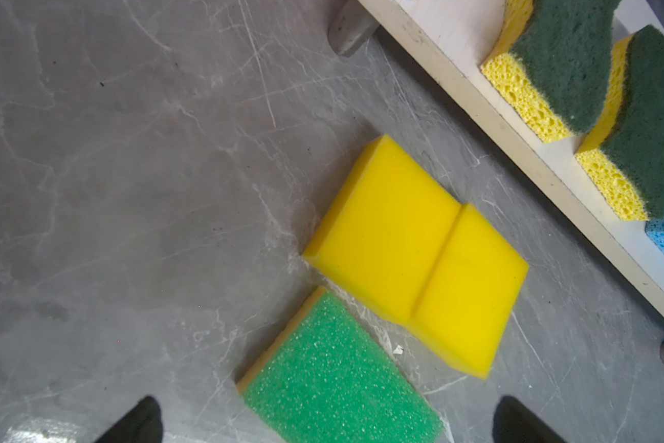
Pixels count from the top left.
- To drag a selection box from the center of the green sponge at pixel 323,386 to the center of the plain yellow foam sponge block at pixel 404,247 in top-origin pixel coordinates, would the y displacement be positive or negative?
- Negative
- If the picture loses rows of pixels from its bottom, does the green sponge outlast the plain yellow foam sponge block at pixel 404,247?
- No
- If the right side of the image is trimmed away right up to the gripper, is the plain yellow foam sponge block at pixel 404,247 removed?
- Yes
